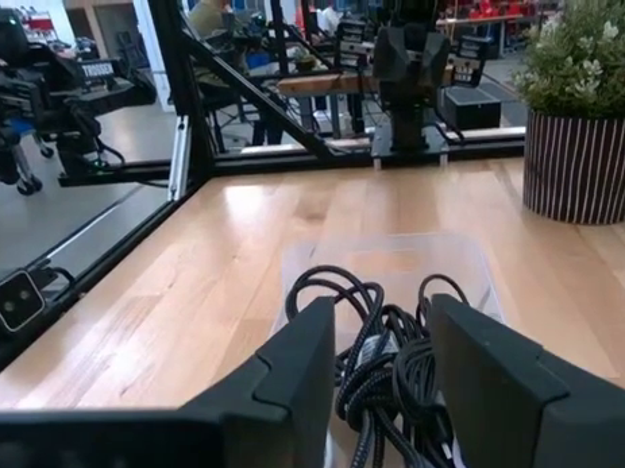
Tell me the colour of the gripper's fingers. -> The gripper's fingers are black.
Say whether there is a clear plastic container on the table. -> Yes, there is a clear plastic container on the table.
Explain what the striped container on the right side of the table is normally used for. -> It is a pot, normally used for holding a plant.
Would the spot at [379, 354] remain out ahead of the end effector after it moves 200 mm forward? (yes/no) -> no
